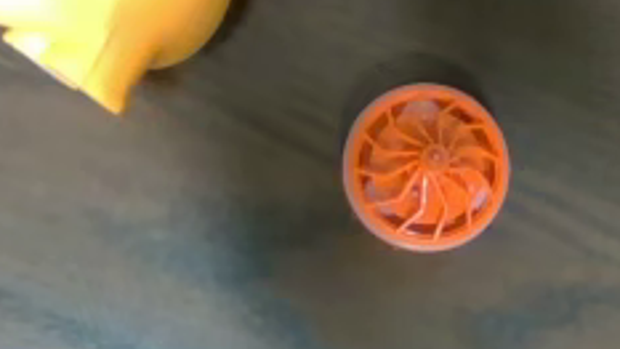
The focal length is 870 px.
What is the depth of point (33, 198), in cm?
26.8
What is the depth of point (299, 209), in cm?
28.0
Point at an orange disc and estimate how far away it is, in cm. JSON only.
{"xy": [427, 166], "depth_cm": 26.0}
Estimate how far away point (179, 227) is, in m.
0.274
